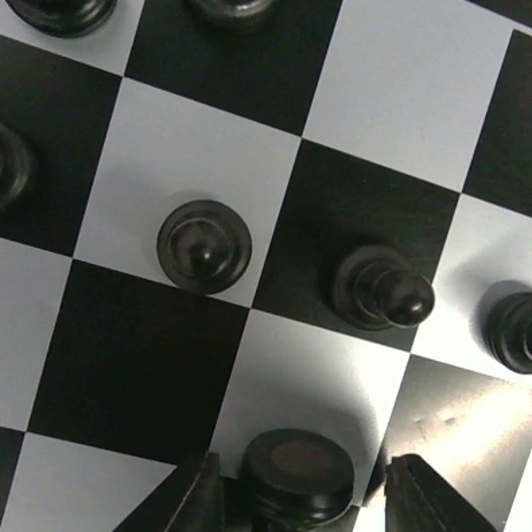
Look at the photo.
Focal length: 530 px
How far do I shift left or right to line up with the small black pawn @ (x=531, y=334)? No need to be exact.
4 cm to the right
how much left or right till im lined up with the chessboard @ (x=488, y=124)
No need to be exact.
3 cm to the right
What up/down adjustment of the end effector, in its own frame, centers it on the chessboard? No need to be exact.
6 cm up
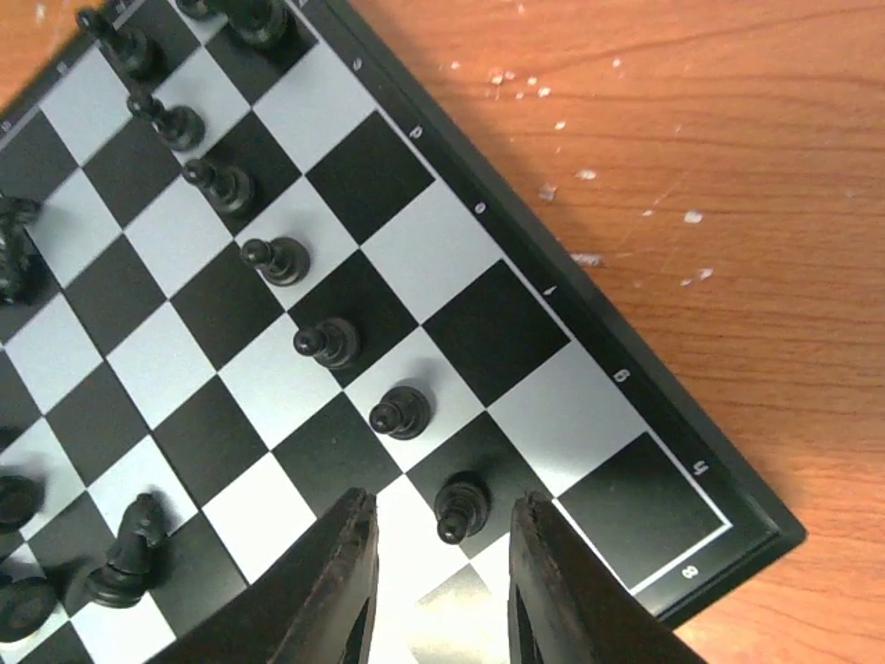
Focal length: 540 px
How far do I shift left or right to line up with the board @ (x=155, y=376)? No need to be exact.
10 cm to the left
